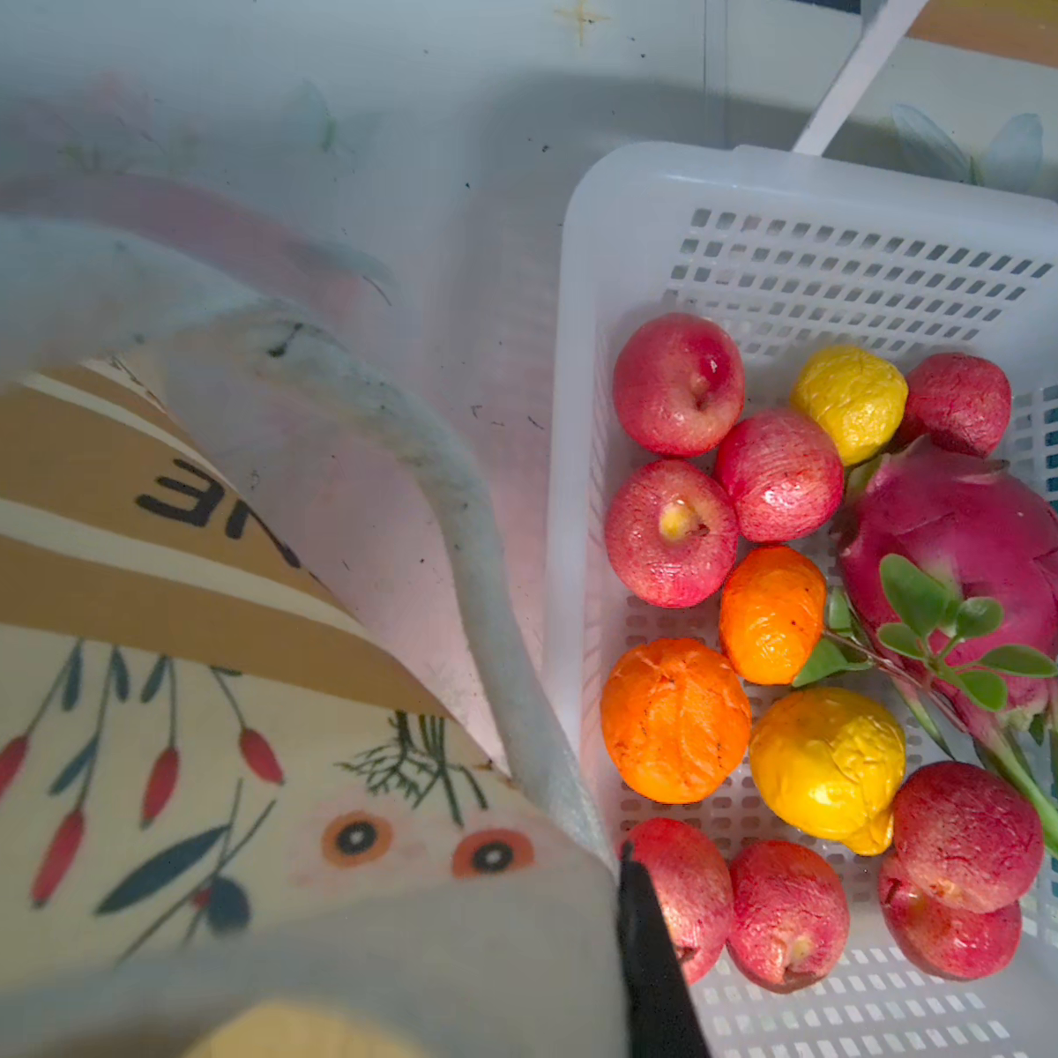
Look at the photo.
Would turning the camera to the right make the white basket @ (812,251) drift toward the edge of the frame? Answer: No
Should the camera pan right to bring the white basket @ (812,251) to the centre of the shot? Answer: Yes
